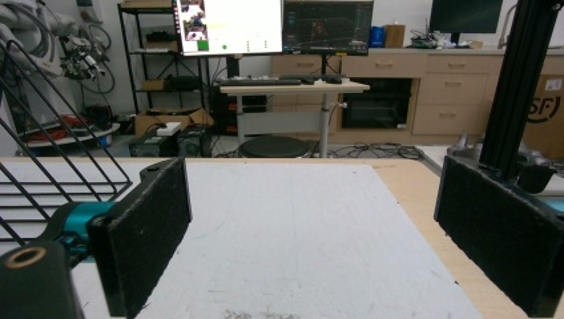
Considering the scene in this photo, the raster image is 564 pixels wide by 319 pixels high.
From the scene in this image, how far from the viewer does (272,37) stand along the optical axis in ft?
5.654

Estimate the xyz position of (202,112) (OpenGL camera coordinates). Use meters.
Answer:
(-0.760, 0.445, -2.767)

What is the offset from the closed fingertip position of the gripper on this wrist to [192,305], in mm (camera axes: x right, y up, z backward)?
(-72, -96, -88)

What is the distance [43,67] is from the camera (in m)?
2.264

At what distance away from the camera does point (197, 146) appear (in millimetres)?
1745

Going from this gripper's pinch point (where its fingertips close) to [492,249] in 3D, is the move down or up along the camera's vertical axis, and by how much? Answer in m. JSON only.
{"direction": "down", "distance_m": 0.018}

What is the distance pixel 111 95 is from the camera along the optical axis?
3141 millimetres

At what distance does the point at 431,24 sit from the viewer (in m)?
2.717

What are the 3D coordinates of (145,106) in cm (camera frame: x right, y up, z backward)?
(-152.6, 57.8, -321.8)

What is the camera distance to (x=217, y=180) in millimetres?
397

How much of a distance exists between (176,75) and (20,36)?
4.214ft

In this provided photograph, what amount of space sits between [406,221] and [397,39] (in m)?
2.516

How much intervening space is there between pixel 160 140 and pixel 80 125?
1.482 meters

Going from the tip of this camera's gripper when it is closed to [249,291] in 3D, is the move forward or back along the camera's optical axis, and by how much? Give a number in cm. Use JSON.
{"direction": "forward", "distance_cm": 10.0}

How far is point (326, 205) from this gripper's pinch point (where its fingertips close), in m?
0.229

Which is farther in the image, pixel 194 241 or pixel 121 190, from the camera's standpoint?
pixel 121 190

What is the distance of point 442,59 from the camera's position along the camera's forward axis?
2.457 m

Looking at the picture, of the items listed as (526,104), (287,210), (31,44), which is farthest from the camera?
(31,44)

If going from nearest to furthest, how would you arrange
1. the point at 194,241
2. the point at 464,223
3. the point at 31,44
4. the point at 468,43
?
the point at 464,223 → the point at 194,241 → the point at 31,44 → the point at 468,43

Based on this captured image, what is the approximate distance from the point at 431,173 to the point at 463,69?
2.555 m

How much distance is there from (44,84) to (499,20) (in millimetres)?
4133

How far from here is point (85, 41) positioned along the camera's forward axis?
2651mm

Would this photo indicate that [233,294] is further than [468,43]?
No

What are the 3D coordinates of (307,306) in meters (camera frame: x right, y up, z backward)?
(0.018, -0.103, -0.200)

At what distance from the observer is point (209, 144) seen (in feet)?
6.490

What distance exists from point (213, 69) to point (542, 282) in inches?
129.40

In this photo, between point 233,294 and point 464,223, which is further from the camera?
point 233,294
